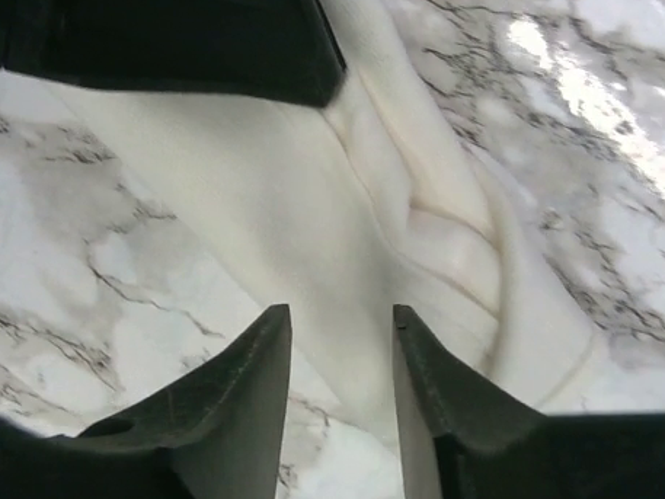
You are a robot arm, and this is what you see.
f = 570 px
Which of the spot at pixel (248, 22) and the spot at pixel (381, 298) is the camera farther from?
(A) the spot at pixel (248, 22)
(B) the spot at pixel (381, 298)
-> B
What is the depth value of the spot at pixel (297, 464)?
(A) 24.0cm
(B) 13.0cm
-> A
What's the depth of the spot at pixel (288, 227) in this frame?
(A) 9.8cm
(B) 18.6cm
(C) 5.2cm
(D) 35.3cm
-> B
Is the spot at pixel (277, 168) more remote from the camera than the spot at pixel (90, 464)?
(A) Yes
(B) No
-> A
